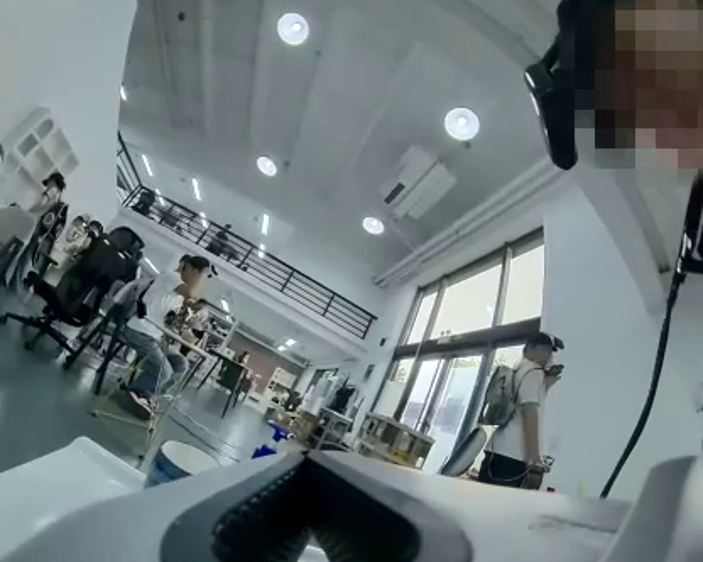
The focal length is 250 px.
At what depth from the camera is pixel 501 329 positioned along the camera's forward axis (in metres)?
3.54

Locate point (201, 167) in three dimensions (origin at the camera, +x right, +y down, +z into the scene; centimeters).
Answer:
(-408.1, -341.7, 639.1)

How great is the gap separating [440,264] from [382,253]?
76.89 inches

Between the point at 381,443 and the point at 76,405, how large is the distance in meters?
2.33

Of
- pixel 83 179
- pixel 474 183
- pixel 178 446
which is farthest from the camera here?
pixel 474 183

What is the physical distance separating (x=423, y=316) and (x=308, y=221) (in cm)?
405.8

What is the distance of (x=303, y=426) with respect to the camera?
167.75 inches

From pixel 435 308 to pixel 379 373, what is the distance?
1888mm

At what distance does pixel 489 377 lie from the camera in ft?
10.93

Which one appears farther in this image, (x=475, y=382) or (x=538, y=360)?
(x=475, y=382)

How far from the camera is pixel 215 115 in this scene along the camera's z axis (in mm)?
5736

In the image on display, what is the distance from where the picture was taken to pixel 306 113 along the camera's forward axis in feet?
17.26

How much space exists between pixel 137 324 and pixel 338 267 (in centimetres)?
616.7

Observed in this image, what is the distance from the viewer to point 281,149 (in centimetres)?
624.0

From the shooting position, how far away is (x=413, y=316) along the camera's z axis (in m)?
6.33

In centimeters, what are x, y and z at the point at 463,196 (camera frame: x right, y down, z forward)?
(229.0, -174.1, 517.0)

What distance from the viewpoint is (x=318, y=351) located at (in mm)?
6641

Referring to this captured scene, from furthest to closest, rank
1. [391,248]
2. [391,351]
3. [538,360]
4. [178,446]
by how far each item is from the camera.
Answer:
[391,248] > [391,351] > [538,360] > [178,446]

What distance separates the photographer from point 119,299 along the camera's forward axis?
1393mm

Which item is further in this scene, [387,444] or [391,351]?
[391,351]

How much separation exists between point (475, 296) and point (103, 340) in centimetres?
576.5

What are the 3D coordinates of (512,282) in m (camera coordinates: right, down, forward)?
(2.639, -0.045, 4.013)

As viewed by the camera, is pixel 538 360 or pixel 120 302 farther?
pixel 538 360
